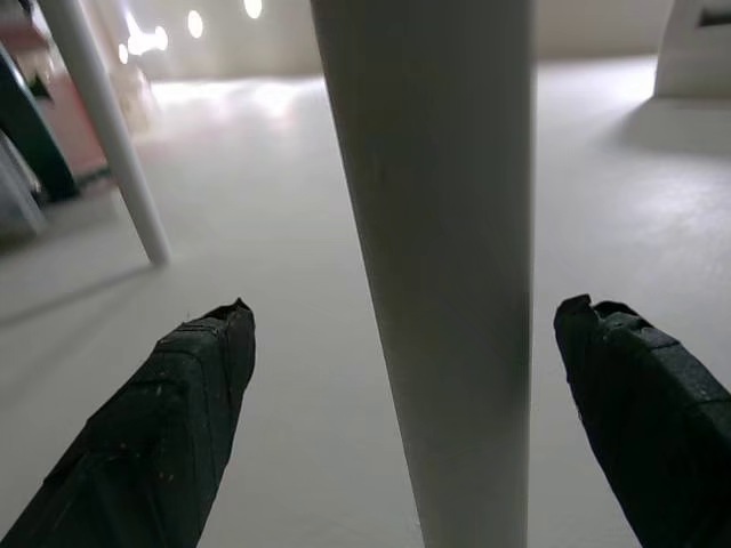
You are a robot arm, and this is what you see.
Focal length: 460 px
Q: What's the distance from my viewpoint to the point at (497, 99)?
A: 70 millimetres
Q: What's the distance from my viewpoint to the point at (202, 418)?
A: 75 millimetres
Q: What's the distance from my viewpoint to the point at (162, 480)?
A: 63 millimetres
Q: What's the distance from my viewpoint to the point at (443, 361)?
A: 90 millimetres
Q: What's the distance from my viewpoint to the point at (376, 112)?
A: 70 millimetres
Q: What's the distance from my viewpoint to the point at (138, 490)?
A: 60 millimetres
